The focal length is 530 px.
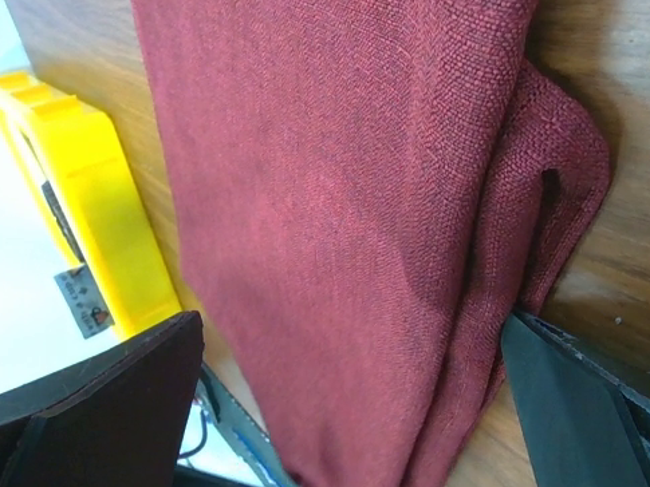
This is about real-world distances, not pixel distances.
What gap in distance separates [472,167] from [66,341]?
2.988ft

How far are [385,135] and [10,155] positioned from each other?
2.420ft

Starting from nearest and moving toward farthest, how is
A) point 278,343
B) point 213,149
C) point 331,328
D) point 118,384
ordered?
point 118,384 < point 331,328 < point 213,149 < point 278,343

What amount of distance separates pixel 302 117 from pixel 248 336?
17.8 cm

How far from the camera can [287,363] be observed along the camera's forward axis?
0.285 m

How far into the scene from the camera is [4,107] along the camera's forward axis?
50.8cm

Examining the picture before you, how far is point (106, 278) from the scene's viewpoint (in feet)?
1.552

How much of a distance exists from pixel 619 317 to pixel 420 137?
0.063 meters

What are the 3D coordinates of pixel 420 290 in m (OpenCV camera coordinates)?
(0.026, 0.013, 0.141)

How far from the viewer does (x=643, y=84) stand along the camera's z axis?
0.093 meters

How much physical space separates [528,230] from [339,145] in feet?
0.238

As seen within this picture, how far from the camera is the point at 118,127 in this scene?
1.428ft

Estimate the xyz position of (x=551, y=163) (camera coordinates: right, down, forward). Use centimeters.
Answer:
(4.6, -1.6, 10.4)

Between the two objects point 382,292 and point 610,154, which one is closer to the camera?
point 610,154

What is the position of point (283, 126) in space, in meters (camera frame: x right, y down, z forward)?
(-0.015, -0.043, 0.196)

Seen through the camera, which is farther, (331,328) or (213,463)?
(213,463)

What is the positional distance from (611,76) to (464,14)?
0.100 feet

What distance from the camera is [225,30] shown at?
0.202m

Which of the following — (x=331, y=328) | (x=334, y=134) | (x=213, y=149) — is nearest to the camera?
(x=334, y=134)

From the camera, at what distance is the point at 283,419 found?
0.314 m

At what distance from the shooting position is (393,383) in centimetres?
17.3

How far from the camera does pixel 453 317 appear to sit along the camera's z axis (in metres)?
0.142

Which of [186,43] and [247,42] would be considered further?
[186,43]
